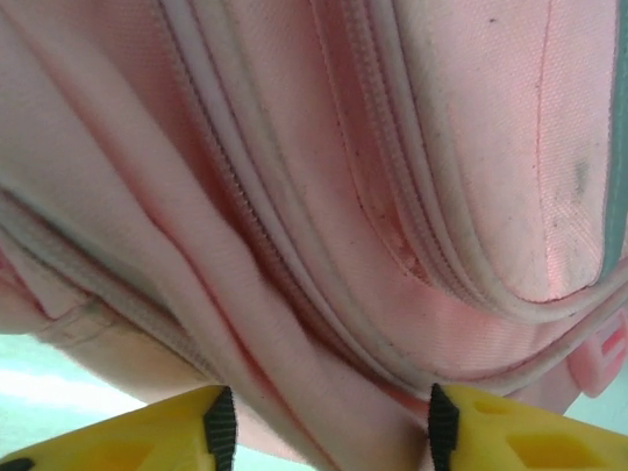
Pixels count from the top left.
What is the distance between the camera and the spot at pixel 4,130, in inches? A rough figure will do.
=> 3 inches
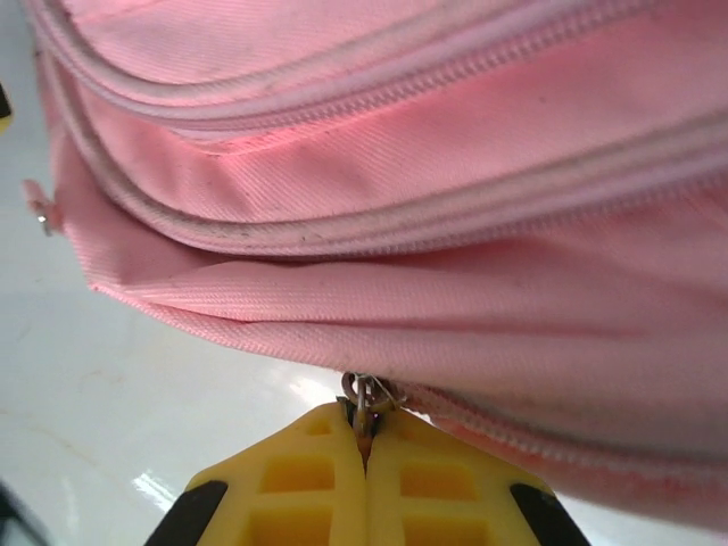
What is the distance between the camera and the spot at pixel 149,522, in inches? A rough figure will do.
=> 9 inches
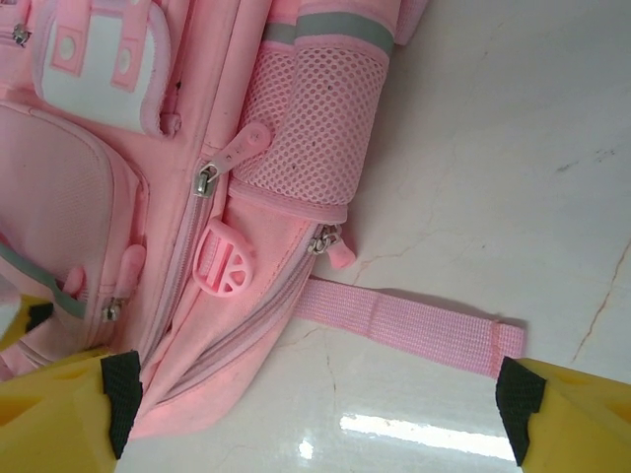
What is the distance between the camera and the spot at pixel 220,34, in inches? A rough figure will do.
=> 7 inches
